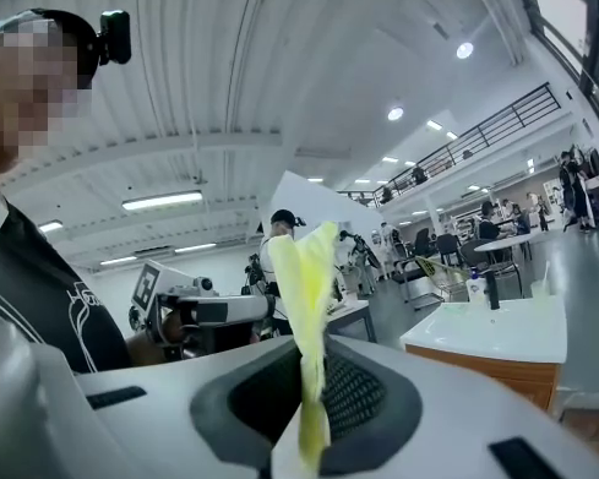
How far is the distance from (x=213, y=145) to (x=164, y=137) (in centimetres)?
58.9

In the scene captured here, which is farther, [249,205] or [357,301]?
[249,205]

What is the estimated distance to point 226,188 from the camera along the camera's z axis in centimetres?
329.6

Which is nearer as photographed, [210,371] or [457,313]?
[210,371]

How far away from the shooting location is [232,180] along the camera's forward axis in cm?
310.2

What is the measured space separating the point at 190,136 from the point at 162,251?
422.2cm

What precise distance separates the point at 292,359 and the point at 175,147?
244.2 cm

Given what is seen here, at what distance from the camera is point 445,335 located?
0.543 m

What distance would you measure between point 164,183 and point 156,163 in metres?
0.522

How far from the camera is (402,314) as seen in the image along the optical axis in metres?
2.142

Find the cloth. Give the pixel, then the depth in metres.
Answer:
[308,293], 0.085 metres

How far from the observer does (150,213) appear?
3.165 metres

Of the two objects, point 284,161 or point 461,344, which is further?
point 284,161

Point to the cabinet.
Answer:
(512, 374)

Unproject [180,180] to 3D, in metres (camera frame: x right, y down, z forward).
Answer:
(-1.922, -0.948, 2.683)

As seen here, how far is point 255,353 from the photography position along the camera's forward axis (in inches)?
2.91

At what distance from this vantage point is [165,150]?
1726mm

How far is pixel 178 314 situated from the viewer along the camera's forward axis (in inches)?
6.74

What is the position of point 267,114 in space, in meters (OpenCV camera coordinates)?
(-0.381, -1.426, 1.894)
